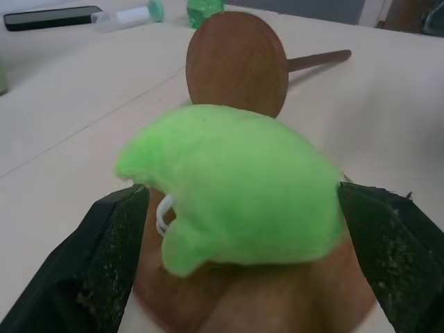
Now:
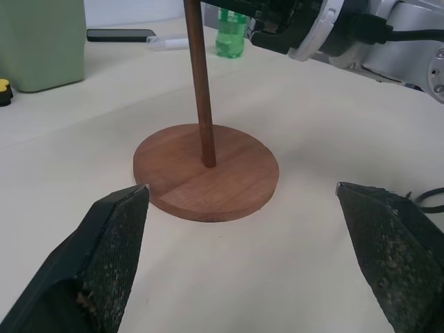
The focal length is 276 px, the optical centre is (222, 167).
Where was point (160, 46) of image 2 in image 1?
[112, 24]
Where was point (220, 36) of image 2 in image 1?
[191, 1]
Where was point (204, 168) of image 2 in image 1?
hidden
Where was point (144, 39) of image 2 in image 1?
[88, 19]
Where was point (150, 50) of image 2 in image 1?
[99, 32]
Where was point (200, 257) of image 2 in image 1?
out of view
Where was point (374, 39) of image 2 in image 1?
out of view
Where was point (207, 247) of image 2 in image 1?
out of view
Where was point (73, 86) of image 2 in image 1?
out of view
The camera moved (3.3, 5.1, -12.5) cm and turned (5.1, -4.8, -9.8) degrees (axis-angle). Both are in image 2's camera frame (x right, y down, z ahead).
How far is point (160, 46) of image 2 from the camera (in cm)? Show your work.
In image 1: (112, 24)
Lens distortion: small
Corrected for the turn = (112, 24) rotated by (-5.1, 4.8, 9.8) degrees = (164, 43)
Disparity in x = 164 - 160 = 4 px, too small to triangulate
Depth ≈ 58.6 cm
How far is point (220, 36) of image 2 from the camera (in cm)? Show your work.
In image 1: (191, 1)
Lens distortion: small
Corrected for the turn = (191, 1) rotated by (-5.1, 4.8, 9.8) degrees = (240, 32)
Disparity in x = 240 - 220 = 20 px
Pixels from centre = 240 - 222 = 18 px
Depth = (focal length · move right - pixels from centre · move ahead) / disparity = (276 · 3.3 - 18 · (-12.5)) / 20 = (910.8 - (-225)) / 20 = 1135.8 / 20 = 56.8 cm
